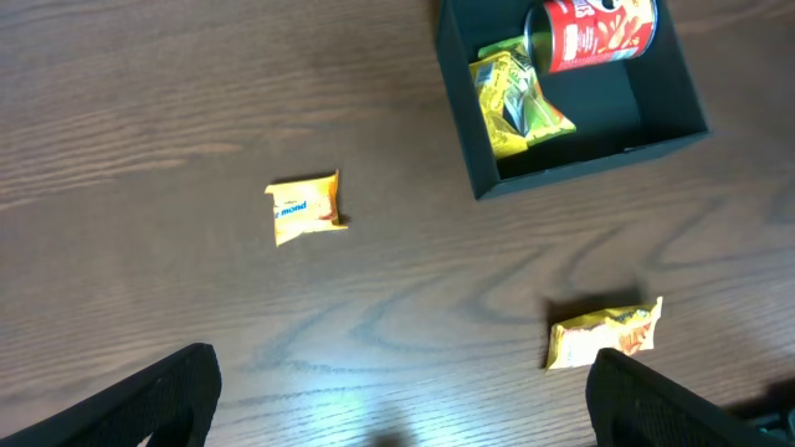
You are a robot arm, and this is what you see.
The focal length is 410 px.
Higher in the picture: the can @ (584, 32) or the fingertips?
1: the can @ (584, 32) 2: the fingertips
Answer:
1
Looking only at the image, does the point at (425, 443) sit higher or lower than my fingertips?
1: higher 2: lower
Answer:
2
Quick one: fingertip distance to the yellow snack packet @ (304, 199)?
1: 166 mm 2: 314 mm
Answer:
2
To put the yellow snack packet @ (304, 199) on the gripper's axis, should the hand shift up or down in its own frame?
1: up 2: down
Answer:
2
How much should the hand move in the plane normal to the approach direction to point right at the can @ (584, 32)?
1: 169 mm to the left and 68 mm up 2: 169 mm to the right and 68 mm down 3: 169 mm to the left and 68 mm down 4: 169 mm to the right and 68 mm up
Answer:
4
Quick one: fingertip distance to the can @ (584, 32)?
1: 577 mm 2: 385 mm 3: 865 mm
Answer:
2
